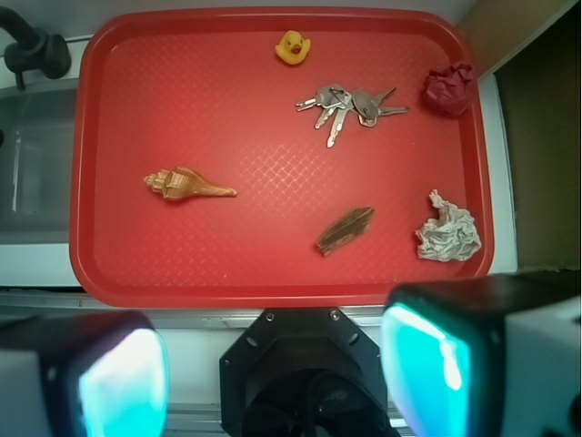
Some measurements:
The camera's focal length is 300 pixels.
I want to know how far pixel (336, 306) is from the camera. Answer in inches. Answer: 11.0 inches
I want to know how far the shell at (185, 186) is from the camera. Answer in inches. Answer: 10.6 inches
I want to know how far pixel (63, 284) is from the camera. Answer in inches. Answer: 11.2 inches
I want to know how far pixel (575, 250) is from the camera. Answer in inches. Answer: 9.3 inches
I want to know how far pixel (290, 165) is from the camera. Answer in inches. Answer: 11.7 inches
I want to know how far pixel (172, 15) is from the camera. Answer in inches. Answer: 11.7 inches
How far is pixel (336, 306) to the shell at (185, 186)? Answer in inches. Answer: 7.0 inches
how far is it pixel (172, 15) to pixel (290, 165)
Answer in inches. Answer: 7.9 inches
